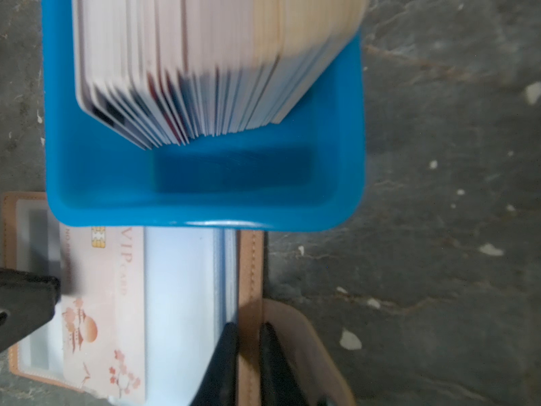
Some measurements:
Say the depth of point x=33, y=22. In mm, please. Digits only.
124

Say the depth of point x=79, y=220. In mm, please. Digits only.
67

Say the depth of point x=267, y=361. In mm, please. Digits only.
72

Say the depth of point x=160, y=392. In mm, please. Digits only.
102

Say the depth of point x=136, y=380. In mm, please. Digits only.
104

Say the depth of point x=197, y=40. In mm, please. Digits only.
48

